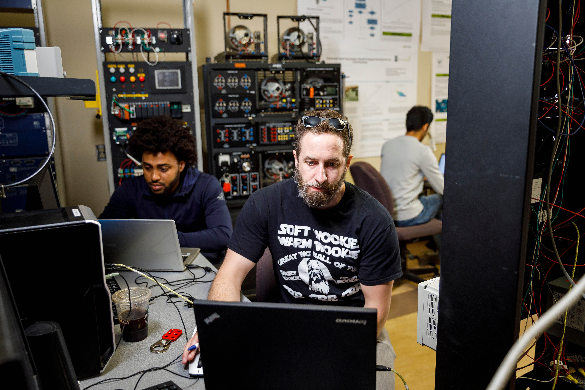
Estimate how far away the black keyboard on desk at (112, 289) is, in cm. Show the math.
Opposite edges: (110, 278), (118, 323)
Actual span ≈ 16.1 cm
Span in the image = √((118 − 110)² + (323 − 278)²) = 46 px
Focal length ≈ 410 px
Depth = focal length × actual span ÷ span in the image = 410 × 16.1 ÷ 46 = 143.5 cm
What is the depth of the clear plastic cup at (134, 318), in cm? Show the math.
Opposite edges: (132, 287), (132, 342)
Actual span ≈ 15.9 cm
Span in the image = 342 − 287 = 55 px
Depth = focal length × actual span ÷ span in the image = 410 × 15.9 ÷ 55 = 118.5 cm
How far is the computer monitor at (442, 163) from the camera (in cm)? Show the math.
Opposite edges: (443, 153), (442, 174)
Actual span ≈ 18.1 cm
Span in the image = √((443 − 442)² + (174 − 153)²) = 21 px
Depth = focal length × actual span ÷ span in the image = 410 × 18.1 ÷ 21 = 353.4 cm
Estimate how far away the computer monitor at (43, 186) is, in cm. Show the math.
Opposite edges: (48, 161), (48, 208)
Actual span ≈ 15.4 cm
Span in the image = 208 − 161 = 47 px
Depth = focal length × actual span ÷ span in the image = 410 × 15.4 ÷ 47 = 134.3 cm
